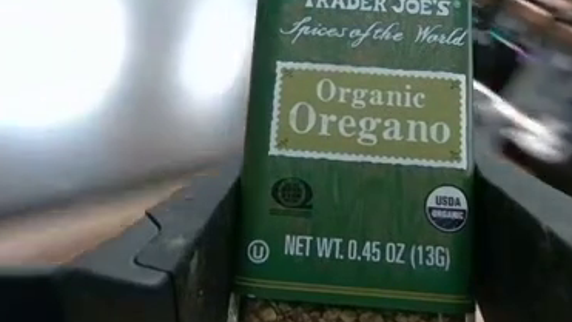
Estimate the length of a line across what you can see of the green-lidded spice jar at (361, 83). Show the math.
Real size ≈ 3.9 cm
Endpoints: (252, 83), (472, 83)
Size in pixels = 472 − 252 = 220 px
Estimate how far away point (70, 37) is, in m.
0.492
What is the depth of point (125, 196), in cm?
35.0
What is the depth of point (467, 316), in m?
0.080
